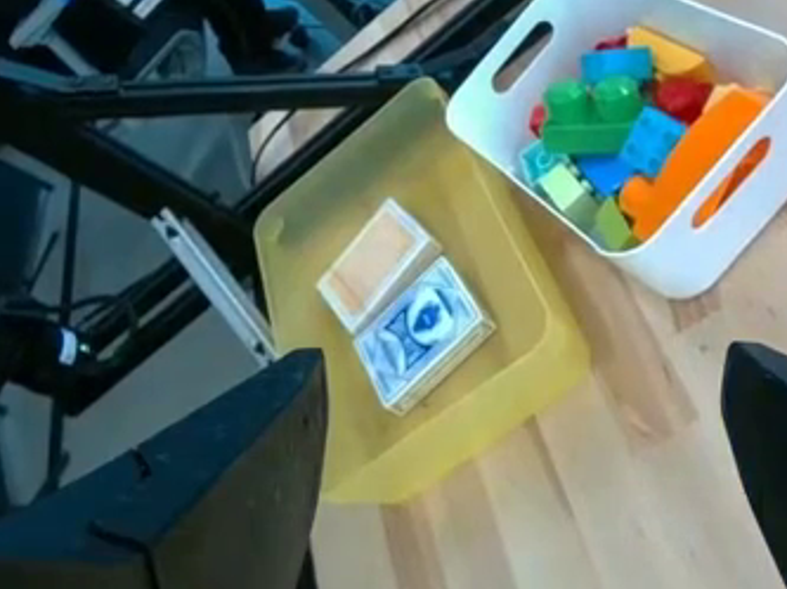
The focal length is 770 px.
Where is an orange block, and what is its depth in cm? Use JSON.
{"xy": [648, 202], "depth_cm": 41.7}
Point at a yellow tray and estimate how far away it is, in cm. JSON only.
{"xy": [402, 159], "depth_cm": 60.3}
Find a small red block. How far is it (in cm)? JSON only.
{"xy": [679, 98], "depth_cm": 44.8}
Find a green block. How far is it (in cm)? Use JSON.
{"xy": [563, 190], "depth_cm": 47.4}
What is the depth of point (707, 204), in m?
0.379
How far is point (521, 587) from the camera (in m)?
0.420
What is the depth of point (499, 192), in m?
0.504
